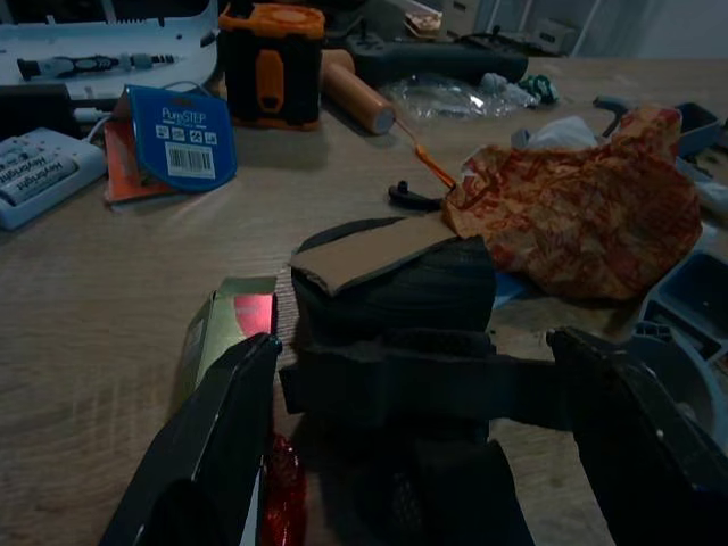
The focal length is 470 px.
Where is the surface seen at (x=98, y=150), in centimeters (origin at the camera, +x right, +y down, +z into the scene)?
(-18.2, -8.3, 30.7)

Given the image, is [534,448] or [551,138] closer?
[534,448]

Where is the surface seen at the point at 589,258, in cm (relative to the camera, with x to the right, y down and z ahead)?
(12.4, -0.9, 26.4)

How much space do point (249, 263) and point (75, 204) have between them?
12.5cm

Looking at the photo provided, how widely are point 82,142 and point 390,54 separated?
0.286m

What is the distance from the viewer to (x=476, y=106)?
0.454 m

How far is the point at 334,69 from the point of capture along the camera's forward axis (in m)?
0.417

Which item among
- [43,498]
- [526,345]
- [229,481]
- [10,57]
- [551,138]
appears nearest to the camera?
[229,481]

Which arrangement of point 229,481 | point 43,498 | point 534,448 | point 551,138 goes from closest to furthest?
point 229,481 → point 43,498 → point 534,448 → point 551,138

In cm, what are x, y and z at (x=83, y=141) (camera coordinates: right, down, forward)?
(-19.2, -8.9, 30.9)

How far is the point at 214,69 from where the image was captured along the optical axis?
1.375 ft

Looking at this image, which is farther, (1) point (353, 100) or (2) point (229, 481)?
(1) point (353, 100)

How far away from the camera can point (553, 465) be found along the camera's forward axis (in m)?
0.205

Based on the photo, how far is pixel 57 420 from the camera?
193 millimetres

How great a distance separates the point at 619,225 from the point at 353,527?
21.4 centimetres

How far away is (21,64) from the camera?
0.382m

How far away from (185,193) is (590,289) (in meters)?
0.262

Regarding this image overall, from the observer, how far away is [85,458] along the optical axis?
183 millimetres

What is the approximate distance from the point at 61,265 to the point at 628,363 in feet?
0.909

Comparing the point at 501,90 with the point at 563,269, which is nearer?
the point at 563,269

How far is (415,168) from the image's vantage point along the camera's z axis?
0.366 meters

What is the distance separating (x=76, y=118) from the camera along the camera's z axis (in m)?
0.334

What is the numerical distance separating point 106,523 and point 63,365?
3.10 inches
